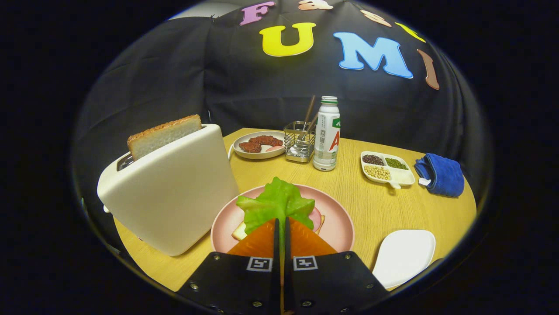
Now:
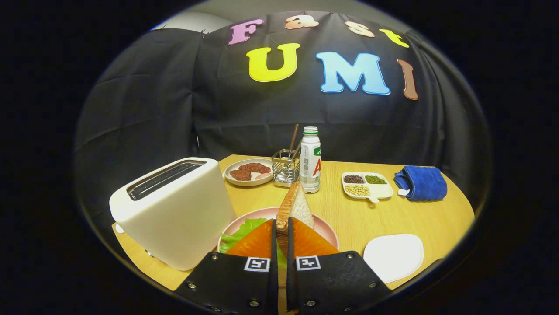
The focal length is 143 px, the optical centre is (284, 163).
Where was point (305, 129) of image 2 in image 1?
[324, 98]
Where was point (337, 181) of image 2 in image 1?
[356, 160]
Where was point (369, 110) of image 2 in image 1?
[391, 90]
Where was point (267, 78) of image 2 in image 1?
[282, 53]
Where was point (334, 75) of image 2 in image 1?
[354, 54]
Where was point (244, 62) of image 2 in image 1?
[257, 39]
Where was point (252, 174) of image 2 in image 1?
[263, 146]
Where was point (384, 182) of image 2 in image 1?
[405, 167]
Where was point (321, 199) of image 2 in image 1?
[337, 178]
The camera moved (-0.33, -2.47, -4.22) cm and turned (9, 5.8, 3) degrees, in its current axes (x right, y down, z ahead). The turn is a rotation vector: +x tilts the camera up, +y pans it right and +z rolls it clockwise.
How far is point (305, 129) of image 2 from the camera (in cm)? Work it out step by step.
In image 1: (324, 98)
Lens distortion: too large to triangulate
Estimated depth ≈ 35.3 cm
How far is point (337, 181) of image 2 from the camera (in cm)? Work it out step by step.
In image 1: (356, 160)
Lens distortion: too large to triangulate
Estimated depth ≈ 46.0 cm
